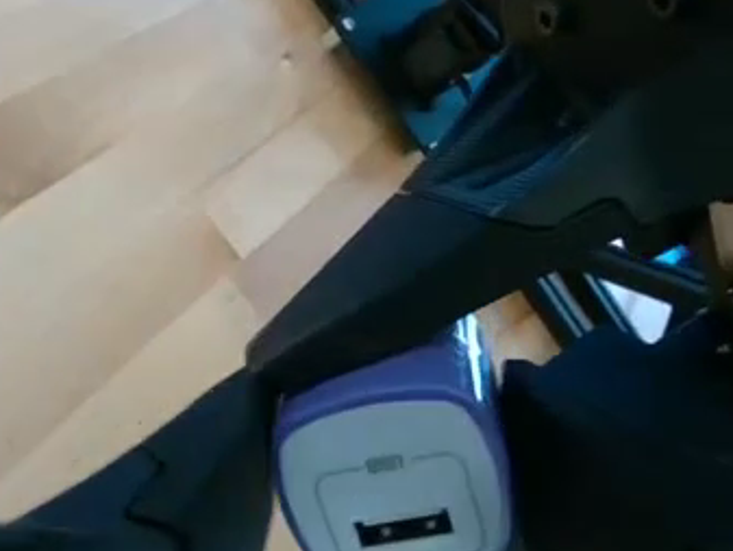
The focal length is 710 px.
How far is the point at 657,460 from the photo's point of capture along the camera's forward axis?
74 mm

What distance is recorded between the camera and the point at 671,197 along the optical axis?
0.091m

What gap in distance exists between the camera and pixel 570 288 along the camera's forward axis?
587 mm

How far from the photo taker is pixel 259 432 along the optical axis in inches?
3.36

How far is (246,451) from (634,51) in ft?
0.245

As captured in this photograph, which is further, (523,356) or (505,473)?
(523,356)

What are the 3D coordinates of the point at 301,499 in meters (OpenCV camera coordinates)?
(-0.009, 0.029, 0.090)

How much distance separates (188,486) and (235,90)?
0.405 meters

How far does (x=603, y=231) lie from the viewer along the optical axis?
91mm

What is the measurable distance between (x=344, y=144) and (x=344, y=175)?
0.078 feet

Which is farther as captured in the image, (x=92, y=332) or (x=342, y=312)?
(x=92, y=332)

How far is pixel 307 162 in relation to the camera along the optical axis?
462 millimetres

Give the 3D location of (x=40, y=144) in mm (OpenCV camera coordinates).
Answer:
(-167, -67, 348)

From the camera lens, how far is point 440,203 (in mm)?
99

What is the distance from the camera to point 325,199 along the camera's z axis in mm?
463

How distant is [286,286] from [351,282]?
0.329 meters

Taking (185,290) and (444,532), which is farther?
(185,290)

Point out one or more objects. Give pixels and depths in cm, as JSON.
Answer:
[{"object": "lavender plug block", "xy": [392, 467], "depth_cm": 8.8}]
